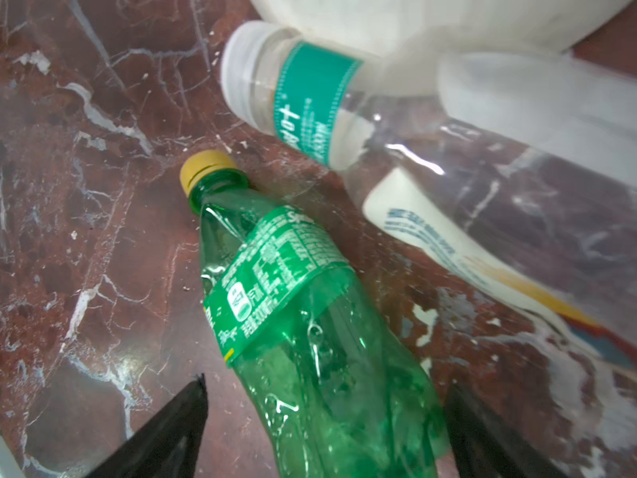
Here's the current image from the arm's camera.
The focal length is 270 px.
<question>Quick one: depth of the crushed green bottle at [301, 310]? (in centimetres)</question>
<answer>9.3 cm</answer>
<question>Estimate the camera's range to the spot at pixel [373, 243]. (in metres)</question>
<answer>0.133 m</answer>
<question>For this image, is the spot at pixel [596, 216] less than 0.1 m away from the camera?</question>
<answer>Yep</answer>
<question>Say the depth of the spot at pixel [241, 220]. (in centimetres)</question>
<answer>11.4 cm</answer>
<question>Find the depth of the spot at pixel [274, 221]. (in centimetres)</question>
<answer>10.3 cm</answer>
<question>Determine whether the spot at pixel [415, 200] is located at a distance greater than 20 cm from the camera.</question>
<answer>Nope</answer>
